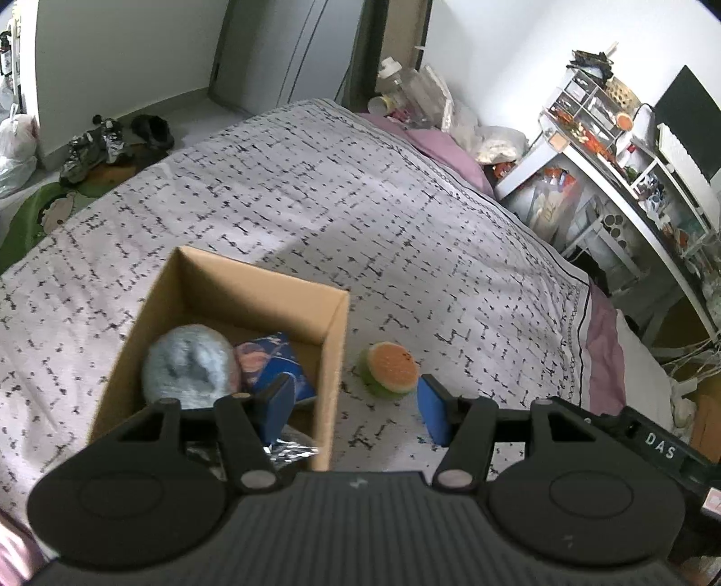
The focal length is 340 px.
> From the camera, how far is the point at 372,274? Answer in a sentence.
The depth of the point at 372,274 is 41.1 centimetres.
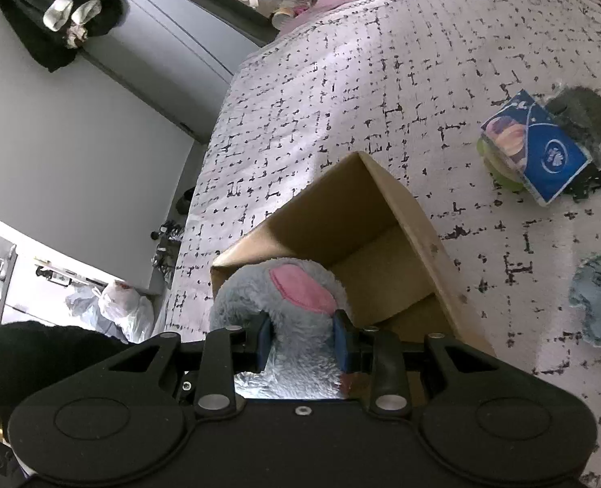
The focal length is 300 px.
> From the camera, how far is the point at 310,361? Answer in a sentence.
The depth of the point at 310,361 is 12.2 centimetres.
